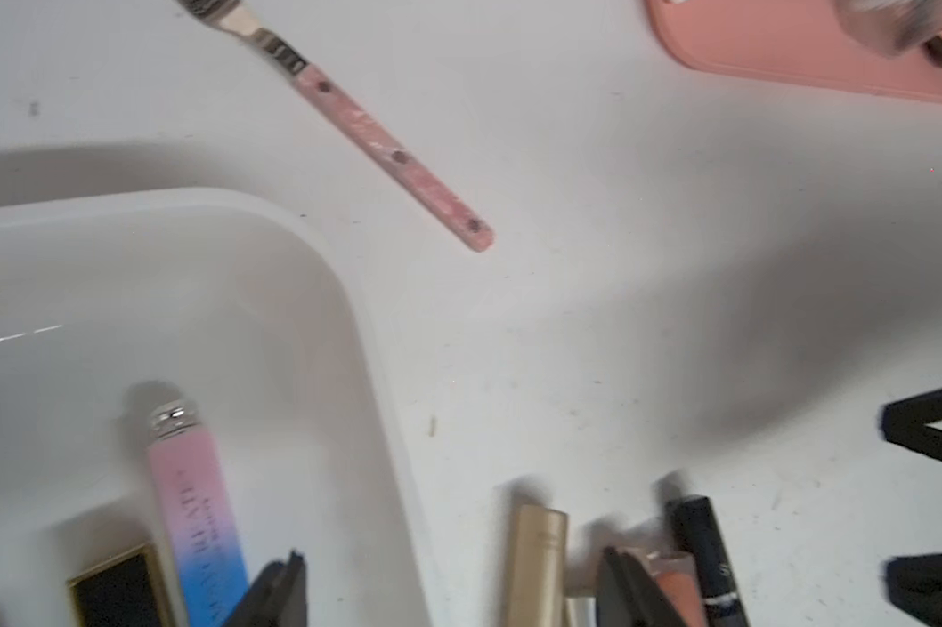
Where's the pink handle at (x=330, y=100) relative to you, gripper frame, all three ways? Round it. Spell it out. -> Left by six centimetres; up by two centimetres; forward by twenty-one centimetres.
